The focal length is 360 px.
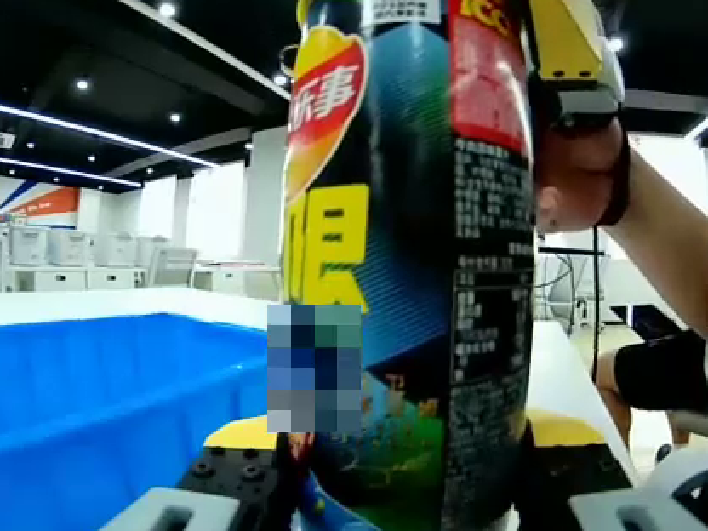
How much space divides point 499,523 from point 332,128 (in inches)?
4.07

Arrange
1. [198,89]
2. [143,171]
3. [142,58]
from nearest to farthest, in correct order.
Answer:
[142,58]
[198,89]
[143,171]

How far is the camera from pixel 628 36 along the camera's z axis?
1938 mm

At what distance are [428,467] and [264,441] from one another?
0.150 feet

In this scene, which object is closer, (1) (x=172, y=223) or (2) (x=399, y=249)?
(2) (x=399, y=249)

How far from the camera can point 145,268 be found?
7.840ft

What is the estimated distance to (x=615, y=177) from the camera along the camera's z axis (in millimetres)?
180

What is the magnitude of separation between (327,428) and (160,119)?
5451mm

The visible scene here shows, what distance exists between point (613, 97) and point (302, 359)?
14.3 cm

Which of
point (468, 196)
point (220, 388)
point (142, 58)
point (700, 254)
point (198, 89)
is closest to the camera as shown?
point (468, 196)

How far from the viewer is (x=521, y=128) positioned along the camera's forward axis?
67 mm

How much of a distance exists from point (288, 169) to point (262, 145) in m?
5.02

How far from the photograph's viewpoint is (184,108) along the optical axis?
4.04m

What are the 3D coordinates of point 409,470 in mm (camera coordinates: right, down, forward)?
(10, 40, 62)

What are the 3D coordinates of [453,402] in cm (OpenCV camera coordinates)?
(1.8, 2.6, 6.1)

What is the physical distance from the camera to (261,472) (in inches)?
2.87

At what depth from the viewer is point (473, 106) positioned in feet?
0.20

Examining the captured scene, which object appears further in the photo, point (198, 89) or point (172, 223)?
point (172, 223)

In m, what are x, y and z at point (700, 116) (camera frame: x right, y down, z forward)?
(4.153, -1.798, 2.523)

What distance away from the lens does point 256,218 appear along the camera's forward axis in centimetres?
461.4

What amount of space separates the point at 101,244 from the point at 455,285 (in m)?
2.70

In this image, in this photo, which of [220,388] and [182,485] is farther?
[220,388]

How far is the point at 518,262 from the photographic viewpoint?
6.5 centimetres
